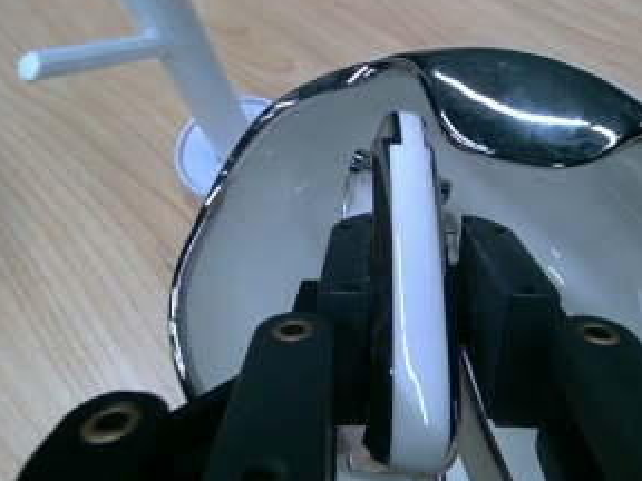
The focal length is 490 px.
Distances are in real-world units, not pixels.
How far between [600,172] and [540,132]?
1.36 inches

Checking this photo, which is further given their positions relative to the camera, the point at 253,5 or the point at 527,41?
the point at 253,5

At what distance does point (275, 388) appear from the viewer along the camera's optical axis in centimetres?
6.1

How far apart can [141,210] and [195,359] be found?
14.2cm

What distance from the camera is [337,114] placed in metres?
0.117

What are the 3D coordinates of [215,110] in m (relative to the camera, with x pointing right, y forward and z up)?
(-0.041, 0.199, 0.052)

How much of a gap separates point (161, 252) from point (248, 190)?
0.115 metres

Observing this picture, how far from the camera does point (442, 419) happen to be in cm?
7.2

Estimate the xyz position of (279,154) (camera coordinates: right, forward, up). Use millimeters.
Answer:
(-10, 128, 22)

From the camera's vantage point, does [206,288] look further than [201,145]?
No

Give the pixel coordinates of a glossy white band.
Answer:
(413, 297)

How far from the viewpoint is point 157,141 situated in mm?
260

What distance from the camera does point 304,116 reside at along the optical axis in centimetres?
12.0

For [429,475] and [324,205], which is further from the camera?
[324,205]

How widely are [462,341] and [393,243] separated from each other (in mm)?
23

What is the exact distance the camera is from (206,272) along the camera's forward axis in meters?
0.127

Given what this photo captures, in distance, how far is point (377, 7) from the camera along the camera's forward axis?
0.892 feet

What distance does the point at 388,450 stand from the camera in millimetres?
72
